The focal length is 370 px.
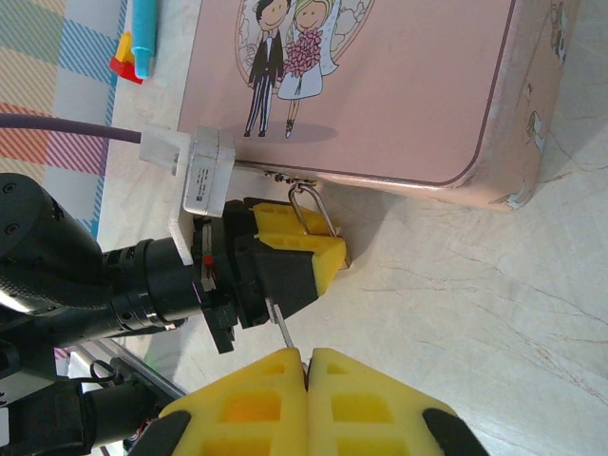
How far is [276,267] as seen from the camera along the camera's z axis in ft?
0.743

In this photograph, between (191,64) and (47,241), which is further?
(191,64)

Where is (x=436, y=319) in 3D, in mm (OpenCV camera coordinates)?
(85, 56, 231)

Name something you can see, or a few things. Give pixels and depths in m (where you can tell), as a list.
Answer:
- pink tin (380, 85): 0.173 m
- thin grey key (282, 328): 0.246 m
- shackle (311, 211)

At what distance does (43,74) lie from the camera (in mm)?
630

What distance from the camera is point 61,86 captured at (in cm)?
65.1

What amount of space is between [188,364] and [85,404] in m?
0.120

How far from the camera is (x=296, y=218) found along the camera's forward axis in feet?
0.878

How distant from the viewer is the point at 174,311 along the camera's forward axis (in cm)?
23.6

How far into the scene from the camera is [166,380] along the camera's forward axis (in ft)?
1.460

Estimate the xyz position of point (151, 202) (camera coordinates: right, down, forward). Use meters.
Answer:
(-0.203, -0.036, 0.510)

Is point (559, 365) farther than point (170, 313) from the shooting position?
No

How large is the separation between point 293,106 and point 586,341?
7.54 inches

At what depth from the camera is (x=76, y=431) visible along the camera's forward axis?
375 mm

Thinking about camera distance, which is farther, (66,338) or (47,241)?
(66,338)

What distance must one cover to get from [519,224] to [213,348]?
0.304m

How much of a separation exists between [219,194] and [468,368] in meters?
0.173

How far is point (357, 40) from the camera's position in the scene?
18.4 cm
